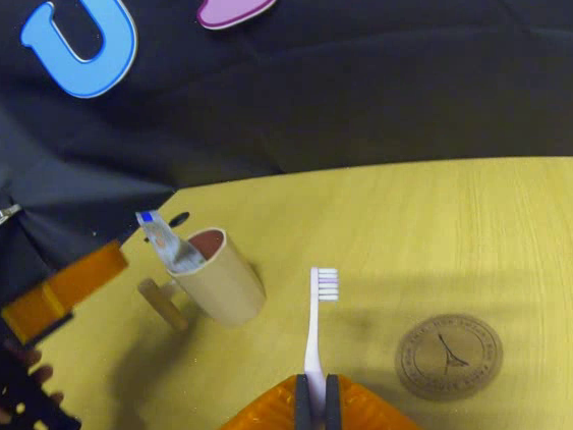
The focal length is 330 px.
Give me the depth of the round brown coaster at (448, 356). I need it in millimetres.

216

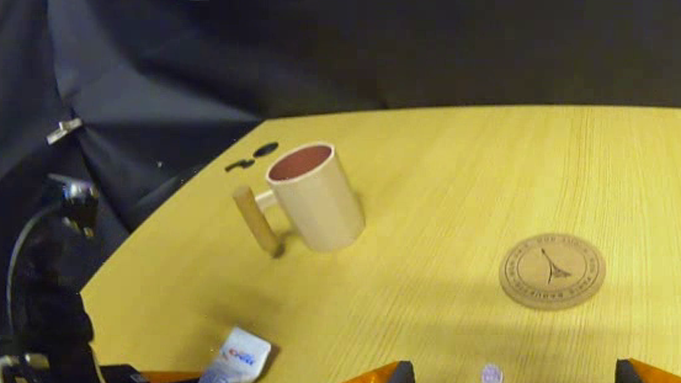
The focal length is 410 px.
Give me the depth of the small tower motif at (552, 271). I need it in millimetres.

279

